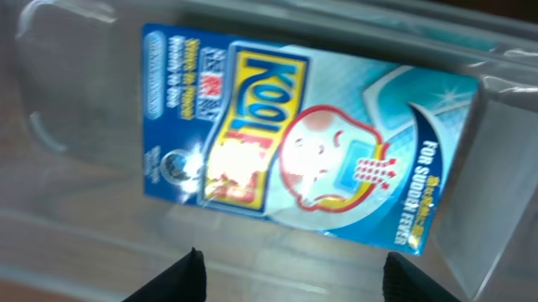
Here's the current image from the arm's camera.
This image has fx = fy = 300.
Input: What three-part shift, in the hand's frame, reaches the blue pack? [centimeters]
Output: right: 0.4 cm, then up: 2.0 cm, then forward: 7.9 cm
